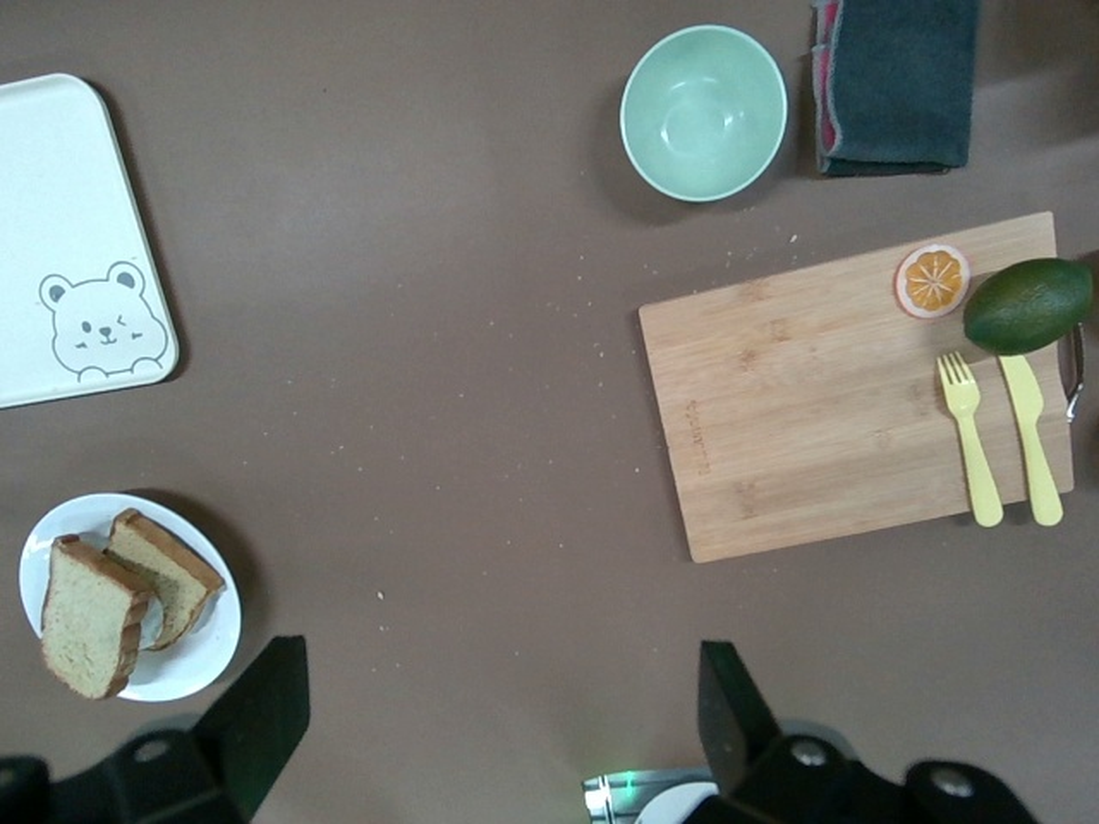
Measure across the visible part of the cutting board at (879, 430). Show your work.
Actual span ≈ 23.7 cm
Endpoints: (844, 260), (899, 523)
Span in pixels = sqrt((899 - 844)^2 + (523 - 260)^2) = 269 px
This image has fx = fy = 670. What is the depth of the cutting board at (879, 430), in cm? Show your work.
Distance = focal length * actual span / span in pixels = 670 * 23.7 / 269 = 59.0 cm
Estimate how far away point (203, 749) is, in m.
0.11
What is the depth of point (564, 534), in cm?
62.8
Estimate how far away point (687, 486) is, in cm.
59.2
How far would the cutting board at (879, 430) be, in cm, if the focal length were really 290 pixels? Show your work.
Distance = focal length * actual span / span in pixels = 290 * 23.7 / 269 = 25.6 cm
